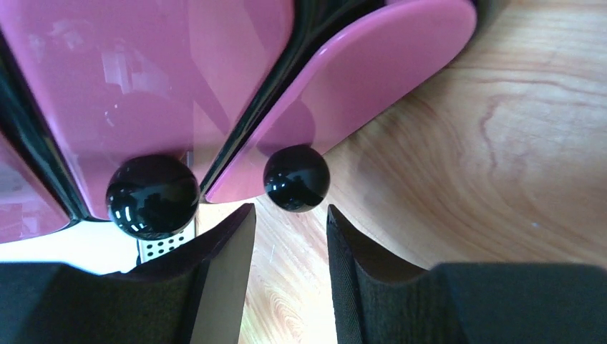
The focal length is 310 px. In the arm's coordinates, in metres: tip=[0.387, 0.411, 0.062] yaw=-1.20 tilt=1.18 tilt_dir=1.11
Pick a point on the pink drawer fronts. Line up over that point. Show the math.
Pink drawer fronts: at (143, 72)
Spot straight below the gripper: (345, 202)
Gap right in the image ≈ 0.043 m (as if seen from straight overhead; perspective puts the point's pixel left of the landing spot)
Gap up in the image ≈ 0.052 m
Image right, in the arm's axes = (cos(yaw), sin(yaw)) = (cos(-1.20), sin(-1.20)) = (0.362, -0.932)
Image up, in the arm's axes = (-sin(yaw), cos(yaw)) = (0.932, 0.362)
Move = gap right × image right + gap up × image up = 0.043 × (0.362, -0.932) + 0.052 × (0.932, 0.362) = (0.064, -0.021) m
Target = tip + move = (0.387, 0.411) + (0.064, -0.021) = (0.451, 0.390) m
Length of the move = √(0.064² + (-0.021)²) = 0.067 m
Lined up already (within 0.02 m)? 0.067 ≥ 0.02, so no
